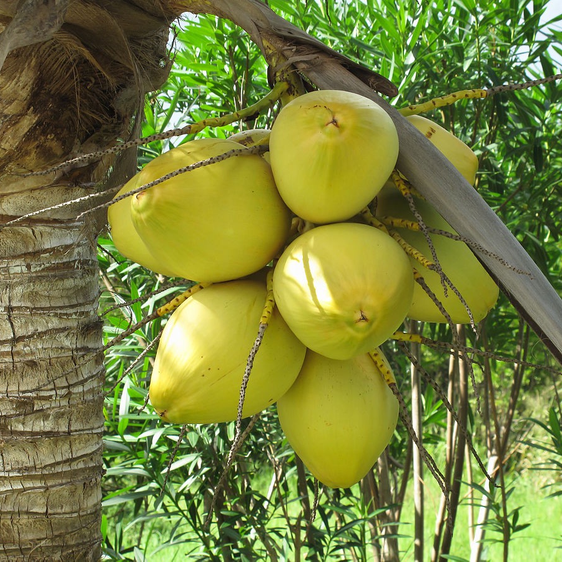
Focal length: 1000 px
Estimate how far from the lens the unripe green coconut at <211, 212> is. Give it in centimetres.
I'd estimate 139.5 cm.
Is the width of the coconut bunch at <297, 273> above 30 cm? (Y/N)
Y
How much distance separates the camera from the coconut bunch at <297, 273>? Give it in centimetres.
Maybe 136.5 cm.
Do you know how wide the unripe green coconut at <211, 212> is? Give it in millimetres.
I'd say 201 mm.
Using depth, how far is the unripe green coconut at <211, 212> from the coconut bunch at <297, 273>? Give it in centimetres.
They're about 15.2 cm apart.
